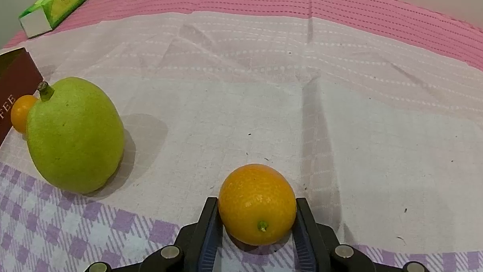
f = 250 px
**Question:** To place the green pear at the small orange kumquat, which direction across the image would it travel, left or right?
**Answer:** right

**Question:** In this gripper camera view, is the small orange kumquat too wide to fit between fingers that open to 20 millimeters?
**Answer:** yes

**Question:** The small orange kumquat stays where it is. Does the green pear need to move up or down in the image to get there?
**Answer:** down

